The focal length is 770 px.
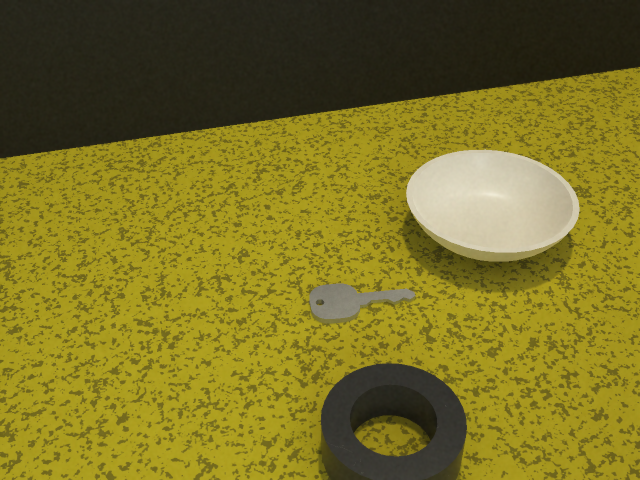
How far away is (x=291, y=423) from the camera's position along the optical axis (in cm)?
30.6

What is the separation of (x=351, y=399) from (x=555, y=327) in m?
0.109

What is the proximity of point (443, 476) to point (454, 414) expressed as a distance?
24 mm

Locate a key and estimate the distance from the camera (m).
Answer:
(349, 301), 0.353 m

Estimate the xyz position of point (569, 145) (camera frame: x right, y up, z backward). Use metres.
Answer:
(0.147, 0.056, -0.454)

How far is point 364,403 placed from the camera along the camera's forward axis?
29.8cm

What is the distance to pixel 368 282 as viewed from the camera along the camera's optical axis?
367 mm

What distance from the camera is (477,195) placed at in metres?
0.410

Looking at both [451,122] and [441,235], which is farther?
[451,122]

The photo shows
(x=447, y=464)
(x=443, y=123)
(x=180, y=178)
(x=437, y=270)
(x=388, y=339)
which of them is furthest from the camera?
(x=443, y=123)

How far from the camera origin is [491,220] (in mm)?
395

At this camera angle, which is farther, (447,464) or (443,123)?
(443,123)

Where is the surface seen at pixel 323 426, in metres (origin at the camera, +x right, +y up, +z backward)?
(0.001, -0.068, -0.281)

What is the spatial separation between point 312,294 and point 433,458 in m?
0.110

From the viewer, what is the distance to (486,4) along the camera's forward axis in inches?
18.38

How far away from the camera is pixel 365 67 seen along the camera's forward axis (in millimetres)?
474

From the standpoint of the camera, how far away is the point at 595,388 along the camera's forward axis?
31.7cm

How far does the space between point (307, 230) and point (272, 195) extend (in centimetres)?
3.6
